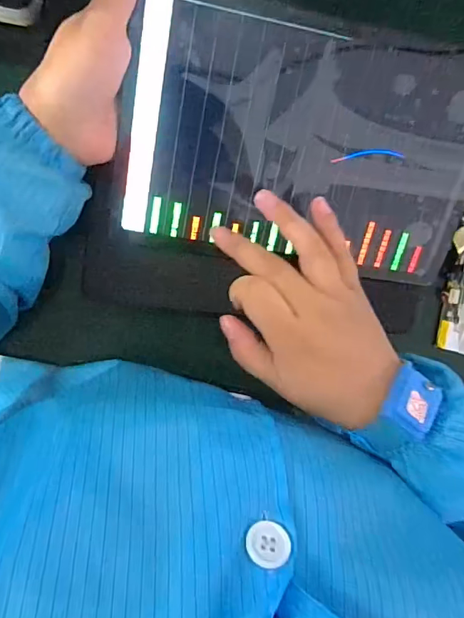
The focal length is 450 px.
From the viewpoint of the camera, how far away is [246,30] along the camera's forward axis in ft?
0.858

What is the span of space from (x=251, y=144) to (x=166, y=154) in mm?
54

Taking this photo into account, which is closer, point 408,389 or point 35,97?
point 35,97

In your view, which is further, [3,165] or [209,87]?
[209,87]

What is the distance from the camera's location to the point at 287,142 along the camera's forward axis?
29.1 centimetres

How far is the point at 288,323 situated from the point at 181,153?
128mm

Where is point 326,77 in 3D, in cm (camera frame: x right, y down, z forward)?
(5.7, -14.2, 28.1)

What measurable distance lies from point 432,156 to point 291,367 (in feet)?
0.572

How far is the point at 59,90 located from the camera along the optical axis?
237 mm

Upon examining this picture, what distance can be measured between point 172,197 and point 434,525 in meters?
0.250

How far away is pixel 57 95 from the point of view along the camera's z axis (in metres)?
0.238

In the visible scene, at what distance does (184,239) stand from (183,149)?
5.8cm

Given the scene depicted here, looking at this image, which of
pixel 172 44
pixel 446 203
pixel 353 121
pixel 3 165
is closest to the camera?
pixel 3 165

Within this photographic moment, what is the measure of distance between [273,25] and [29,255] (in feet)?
0.637

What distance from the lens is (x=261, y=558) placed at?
0.640 feet

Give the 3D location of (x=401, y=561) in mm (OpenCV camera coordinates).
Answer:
(86, 129, 235)

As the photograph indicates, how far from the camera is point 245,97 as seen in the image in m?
0.277

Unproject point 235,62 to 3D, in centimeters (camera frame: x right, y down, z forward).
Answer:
(0.2, -14.6, 26.8)

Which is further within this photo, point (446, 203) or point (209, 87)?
point (446, 203)

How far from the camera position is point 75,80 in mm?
240

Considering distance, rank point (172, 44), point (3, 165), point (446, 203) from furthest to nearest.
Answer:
1. point (446, 203)
2. point (172, 44)
3. point (3, 165)

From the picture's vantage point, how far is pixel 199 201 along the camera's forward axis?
0.298 meters

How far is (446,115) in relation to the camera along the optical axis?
0.980 ft
